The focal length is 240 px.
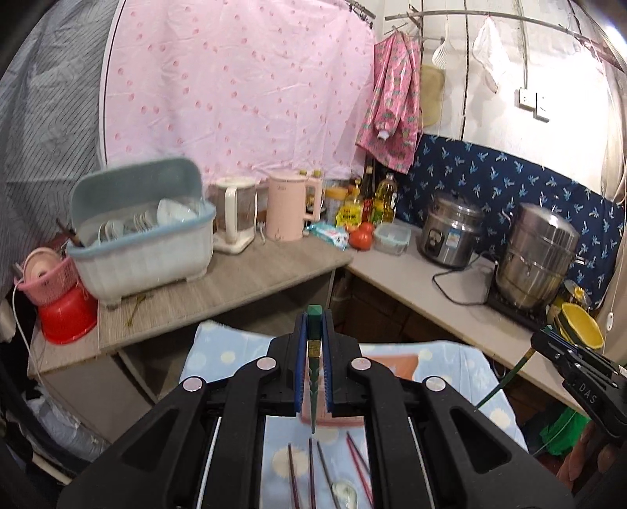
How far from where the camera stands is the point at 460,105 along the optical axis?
0.91 m

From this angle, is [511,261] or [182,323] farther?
[511,261]

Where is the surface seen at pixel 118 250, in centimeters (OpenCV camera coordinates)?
(-43.0, -0.9, 40.1)

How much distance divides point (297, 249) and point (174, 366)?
0.63m

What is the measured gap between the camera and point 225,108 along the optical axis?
65.8 cm

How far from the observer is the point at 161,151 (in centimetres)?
59.5

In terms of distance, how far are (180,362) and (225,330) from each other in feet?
1.35

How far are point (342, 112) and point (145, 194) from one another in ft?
3.11

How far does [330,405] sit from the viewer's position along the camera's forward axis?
6.2 centimetres

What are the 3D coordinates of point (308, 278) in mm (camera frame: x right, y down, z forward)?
(-17, 70, 712)

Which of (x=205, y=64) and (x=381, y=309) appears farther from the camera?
(x=381, y=309)

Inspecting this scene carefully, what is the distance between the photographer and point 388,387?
0.199ft

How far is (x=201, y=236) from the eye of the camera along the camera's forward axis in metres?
0.55

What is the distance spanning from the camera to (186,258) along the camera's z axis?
21.48 inches

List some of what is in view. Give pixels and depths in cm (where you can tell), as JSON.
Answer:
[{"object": "cloth", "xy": [235, 352], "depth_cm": 46.8}, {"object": "dish rack", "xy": [144, 251], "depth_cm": 45.3}, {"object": "green chopstick", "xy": [314, 375]}]

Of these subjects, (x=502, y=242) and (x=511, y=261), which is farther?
(x=502, y=242)

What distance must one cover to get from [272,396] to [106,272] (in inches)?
22.40

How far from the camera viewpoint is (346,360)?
0.08 metres
